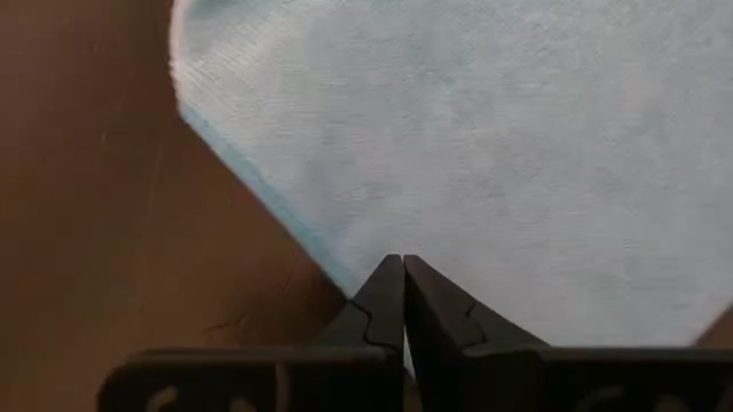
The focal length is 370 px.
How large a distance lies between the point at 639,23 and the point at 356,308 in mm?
133

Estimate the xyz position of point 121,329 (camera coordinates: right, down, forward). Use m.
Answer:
(-0.082, 0.040, 0.121)

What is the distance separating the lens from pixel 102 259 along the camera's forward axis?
0.123 metres

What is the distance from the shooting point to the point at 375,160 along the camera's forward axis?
12.2cm

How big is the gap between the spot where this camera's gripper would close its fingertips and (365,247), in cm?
1.7

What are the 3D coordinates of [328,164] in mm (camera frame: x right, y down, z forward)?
(-14, -15, 122)

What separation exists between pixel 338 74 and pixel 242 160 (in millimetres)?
43

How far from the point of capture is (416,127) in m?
0.122

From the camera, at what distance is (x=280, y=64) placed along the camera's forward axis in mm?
125

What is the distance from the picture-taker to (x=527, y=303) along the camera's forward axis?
11.8 cm

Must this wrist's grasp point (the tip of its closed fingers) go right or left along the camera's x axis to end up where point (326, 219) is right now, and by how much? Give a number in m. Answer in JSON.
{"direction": "left", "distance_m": 0.024}

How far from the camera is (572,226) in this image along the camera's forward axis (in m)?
0.119

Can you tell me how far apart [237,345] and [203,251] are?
33 mm

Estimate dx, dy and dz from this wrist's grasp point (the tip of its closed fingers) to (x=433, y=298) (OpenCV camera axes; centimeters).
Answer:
(0.3, -0.1, -3.3)

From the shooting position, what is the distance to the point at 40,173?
0.125 metres

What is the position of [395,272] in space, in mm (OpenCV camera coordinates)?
(6, 16, 91)

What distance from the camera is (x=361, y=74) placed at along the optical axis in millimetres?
124

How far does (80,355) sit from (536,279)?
0.151 meters

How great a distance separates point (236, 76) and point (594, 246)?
0.131 metres

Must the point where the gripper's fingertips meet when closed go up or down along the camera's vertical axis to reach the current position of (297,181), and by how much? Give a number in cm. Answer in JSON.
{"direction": "up", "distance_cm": 2.8}

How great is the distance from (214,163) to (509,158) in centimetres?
9.7

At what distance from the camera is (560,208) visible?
11.9 centimetres
